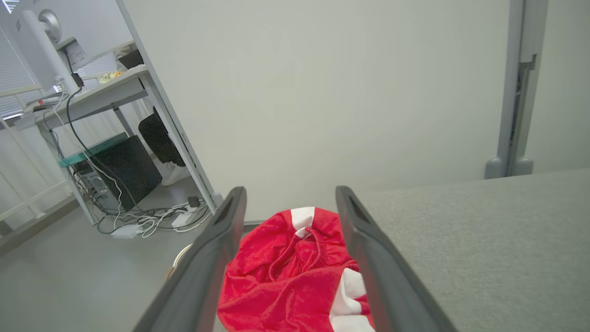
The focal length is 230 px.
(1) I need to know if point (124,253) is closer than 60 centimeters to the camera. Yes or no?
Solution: no
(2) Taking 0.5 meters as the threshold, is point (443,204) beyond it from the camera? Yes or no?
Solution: no
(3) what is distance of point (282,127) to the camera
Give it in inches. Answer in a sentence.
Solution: The distance between the lens and point (282,127) is 28.9 inches.
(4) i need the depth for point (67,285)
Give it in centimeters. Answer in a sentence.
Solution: Seen from the camera, point (67,285) lies at a depth of 111.3 centimeters.
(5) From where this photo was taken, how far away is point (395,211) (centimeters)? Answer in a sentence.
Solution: In camera coordinates, point (395,211) has a depth of 36.2 centimeters.
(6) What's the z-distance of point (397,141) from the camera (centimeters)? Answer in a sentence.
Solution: Seen from the camera, point (397,141) lies at a depth of 67.0 centimeters.
